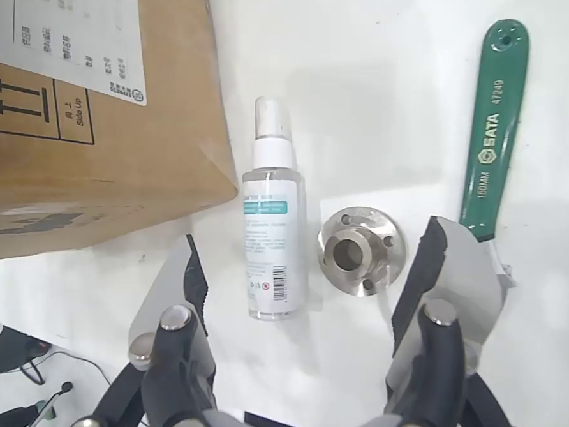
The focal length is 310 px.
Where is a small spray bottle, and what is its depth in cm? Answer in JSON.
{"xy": [270, 219], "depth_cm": 18.5}
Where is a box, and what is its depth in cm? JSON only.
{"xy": [104, 166], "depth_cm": 15.6}
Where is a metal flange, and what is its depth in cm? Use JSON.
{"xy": [362, 259], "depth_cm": 17.6}
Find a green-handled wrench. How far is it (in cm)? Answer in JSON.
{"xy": [495, 122], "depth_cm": 14.2}
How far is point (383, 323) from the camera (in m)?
0.191
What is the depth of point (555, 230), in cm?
14.1
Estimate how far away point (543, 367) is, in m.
0.147
